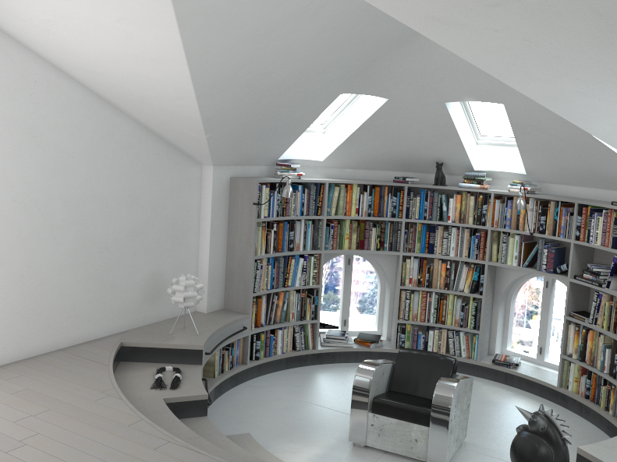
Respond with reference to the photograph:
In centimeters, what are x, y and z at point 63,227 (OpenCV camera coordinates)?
(-194, -3, 548)

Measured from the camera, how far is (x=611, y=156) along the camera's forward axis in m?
6.02

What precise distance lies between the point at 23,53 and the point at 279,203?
9.82 ft

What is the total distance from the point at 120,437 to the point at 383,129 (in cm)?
422

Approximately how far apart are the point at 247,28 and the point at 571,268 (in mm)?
4153

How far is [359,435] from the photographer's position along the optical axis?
5723 millimetres

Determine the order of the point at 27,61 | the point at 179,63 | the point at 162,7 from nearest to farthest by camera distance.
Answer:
the point at 162,7
the point at 179,63
the point at 27,61

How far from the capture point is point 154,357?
19.4 ft

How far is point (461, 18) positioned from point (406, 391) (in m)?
3.65

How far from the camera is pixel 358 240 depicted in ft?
25.4

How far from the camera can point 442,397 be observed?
5.40 meters

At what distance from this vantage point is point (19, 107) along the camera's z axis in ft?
16.4

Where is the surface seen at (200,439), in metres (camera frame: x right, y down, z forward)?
(-0.70, 1.35, 4.55)

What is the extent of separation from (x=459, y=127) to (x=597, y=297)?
83.8 inches

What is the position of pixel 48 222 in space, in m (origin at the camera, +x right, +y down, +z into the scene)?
(-2.01, -0.07, 5.35)

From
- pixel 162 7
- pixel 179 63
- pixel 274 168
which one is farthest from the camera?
pixel 274 168

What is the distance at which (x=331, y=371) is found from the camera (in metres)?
7.54

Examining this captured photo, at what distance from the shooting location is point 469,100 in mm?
6512

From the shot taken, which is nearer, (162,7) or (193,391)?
(162,7)

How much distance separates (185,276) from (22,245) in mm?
1441

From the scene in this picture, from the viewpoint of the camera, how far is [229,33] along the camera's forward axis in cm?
436

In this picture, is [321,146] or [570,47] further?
[321,146]
